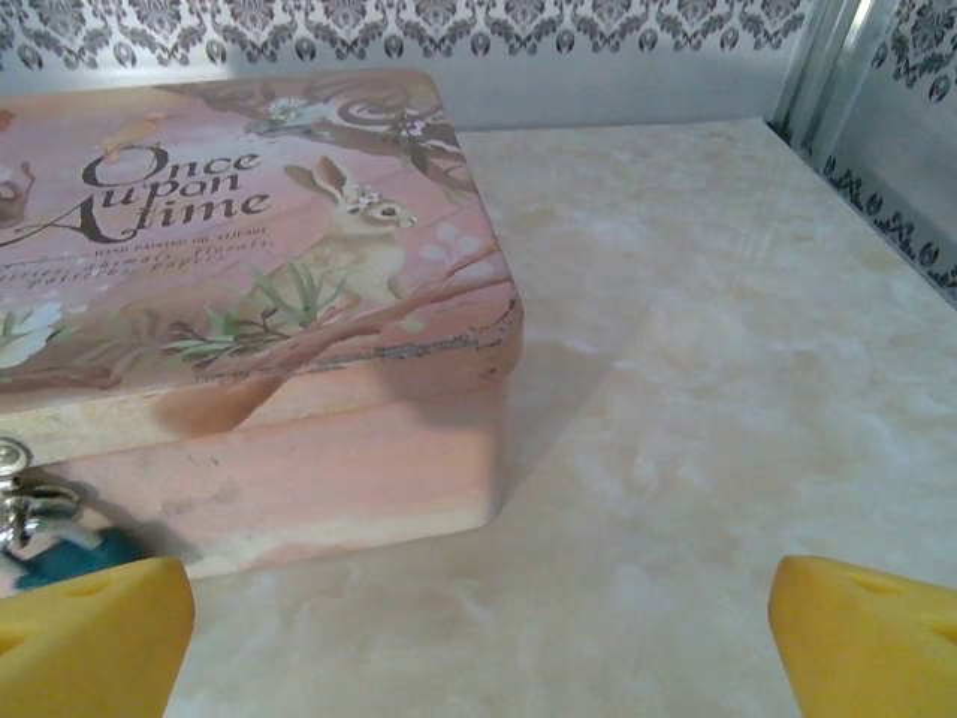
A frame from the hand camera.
I need to line up with the padlock at [53, 543]. How far sideways? [inches]
Answer:
left: 4.2
What's the left-right and up-down distance between where the gripper is pointing and the box at [269, 301]? [inches]
Answer:
left: 2.0, then up: 1.0
How far from the camera would you say the padlock at [53, 543] is? [inches] Leave out the unit.
Answer:
5.7
